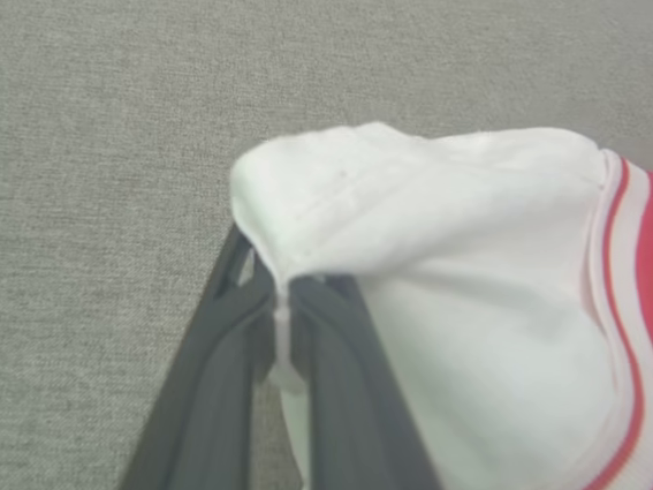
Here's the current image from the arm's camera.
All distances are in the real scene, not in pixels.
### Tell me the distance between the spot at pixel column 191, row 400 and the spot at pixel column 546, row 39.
From the spot at pixel column 191, row 400 to the spot at pixel column 546, row 39 it is 13.1 inches.

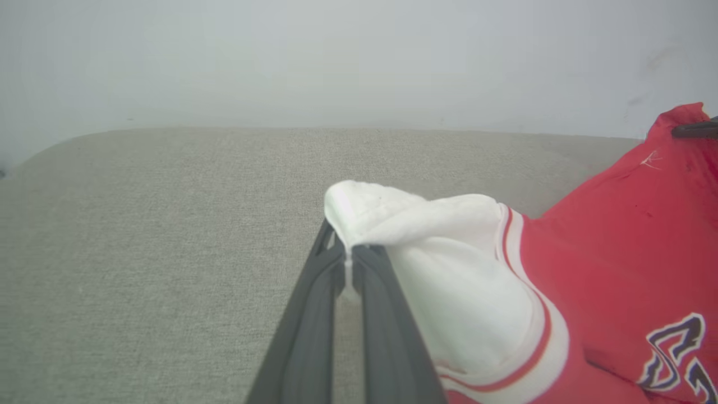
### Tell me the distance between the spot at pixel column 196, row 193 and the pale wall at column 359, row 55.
From the spot at pixel column 196, row 193 to the pale wall at column 359, row 55 it is 14.8 inches.

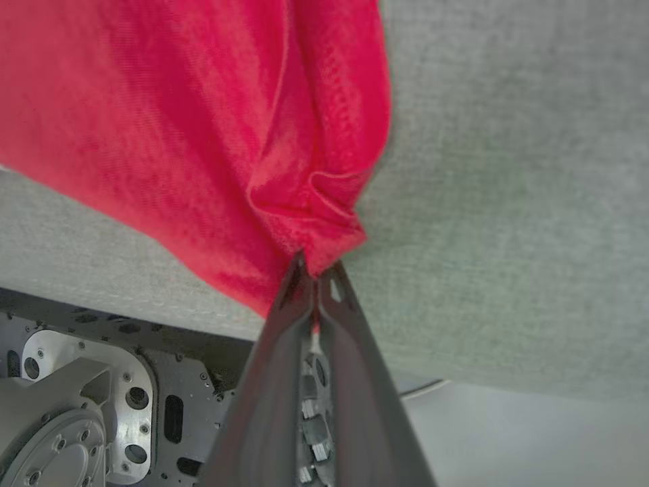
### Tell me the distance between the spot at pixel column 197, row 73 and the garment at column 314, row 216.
From the spot at pixel column 197, row 73 to the garment at column 314, row 216 it is 2.0 inches.

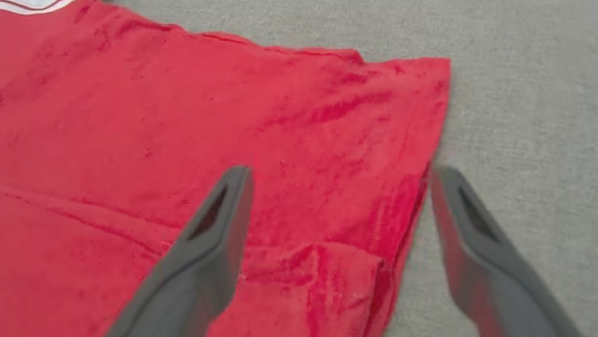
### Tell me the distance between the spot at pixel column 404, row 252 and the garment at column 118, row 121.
From the spot at pixel column 404, row 252 to the garment at column 118, row 121 it is 7.2 inches.

